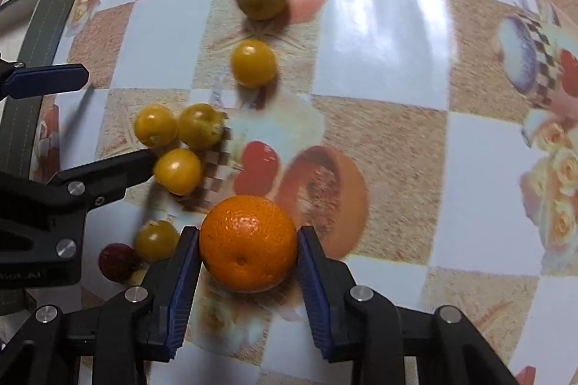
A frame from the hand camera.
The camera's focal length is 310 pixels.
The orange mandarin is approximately 35 mm in width.
